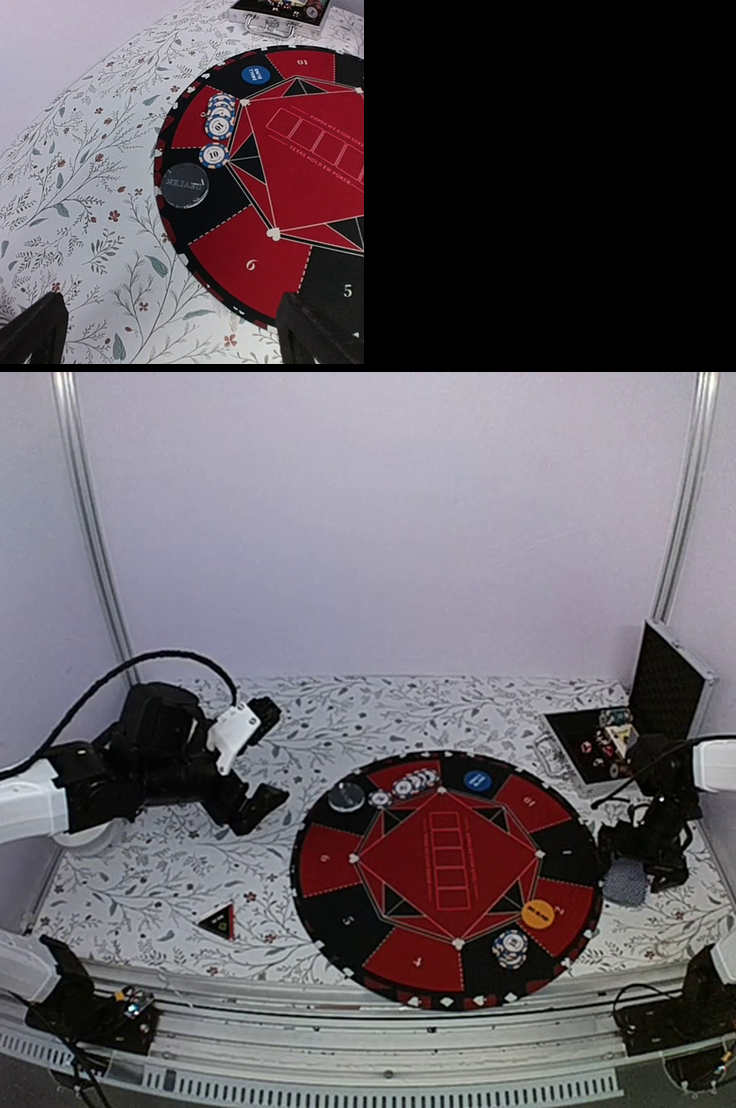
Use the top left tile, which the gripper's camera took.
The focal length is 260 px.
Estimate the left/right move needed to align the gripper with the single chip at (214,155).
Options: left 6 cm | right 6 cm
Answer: right 6 cm
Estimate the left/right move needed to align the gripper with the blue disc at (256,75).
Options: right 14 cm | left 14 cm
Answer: right 14 cm
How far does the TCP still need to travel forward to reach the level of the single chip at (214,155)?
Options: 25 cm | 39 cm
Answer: 25 cm
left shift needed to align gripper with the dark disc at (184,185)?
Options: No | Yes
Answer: No
